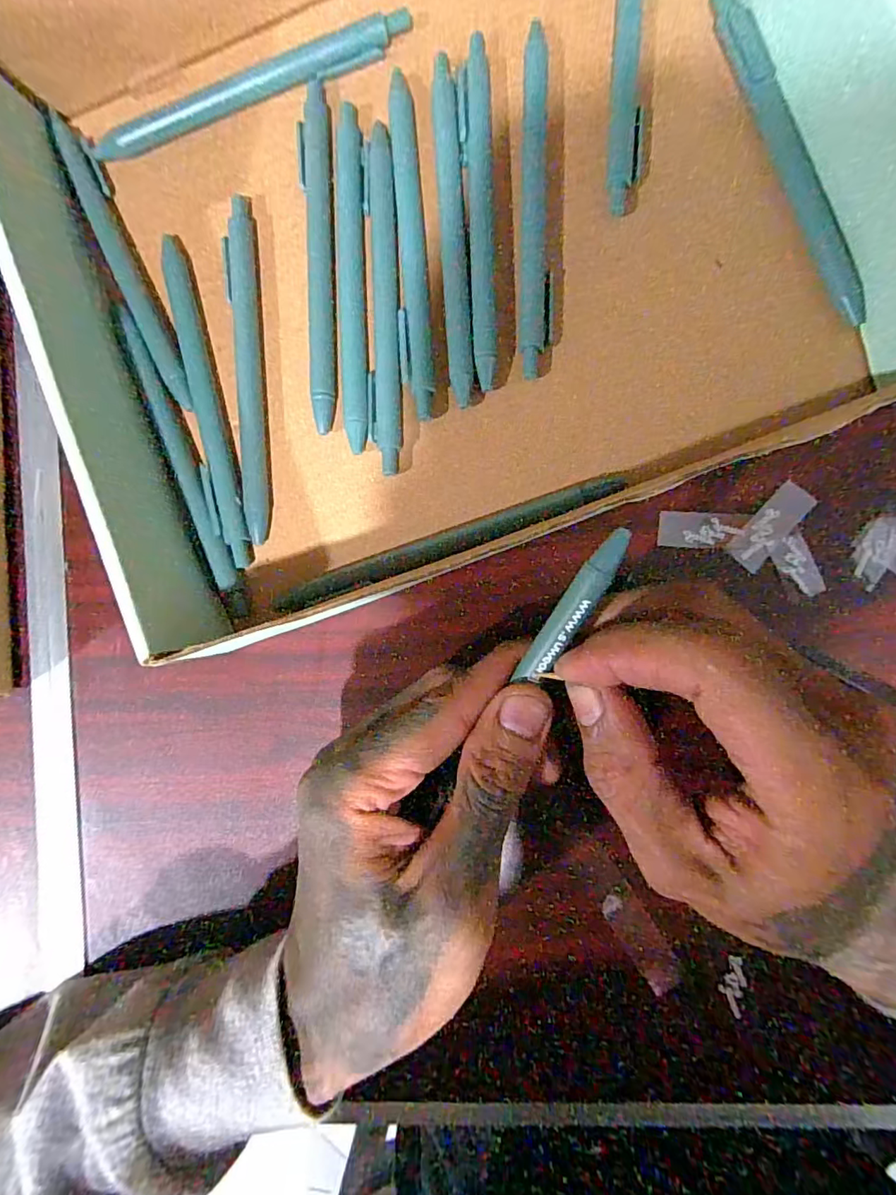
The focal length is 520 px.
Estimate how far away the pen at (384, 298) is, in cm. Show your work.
Opposite edges: (380, 122), (391, 474)
Physical size parallel to the image plane: about 14.6 cm
Apparent size = sqrt((391 - 380)^2 + (474 - 122)^2) = 352 px
Distance from the camera = focal length * physical size / apparent size = 520 * 14.6 / 352 = 21.6 cm
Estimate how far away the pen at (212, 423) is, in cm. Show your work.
Opposite edges: (168, 236), (245, 568)
Physical size parallel to the image plane: about 14.4 cm
Apparent size = sqrt((245 - 168)^2 + (568 - 236)^2) = 341 px
Distance from the camera = focal length * physical size / apparent size = 520 * 14.4 / 341 = 22.0 cm
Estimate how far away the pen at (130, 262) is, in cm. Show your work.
Opposite edges: (57, 113), (189, 411)
Physical size parallel to the image plane: about 14.1 cm
Apparent size = sqrt((189 - 57)^2 + (411 - 113)^2) = 326 px
Distance from the camera = focal length * physical size / apparent size = 520 * 14.1 / 326 = 22.5 cm
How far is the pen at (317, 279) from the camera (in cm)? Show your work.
Opposite edges: (313, 80), (322, 434)
Physical size parallel to the image plane: about 15.0 cm
Apparent size = sqrt((322 - 313)^2 + (434 - 80)^2) = 354 px
Distance from the camera = focal length * physical size / apparent size = 520 * 15.0 / 354 = 22.0 cm
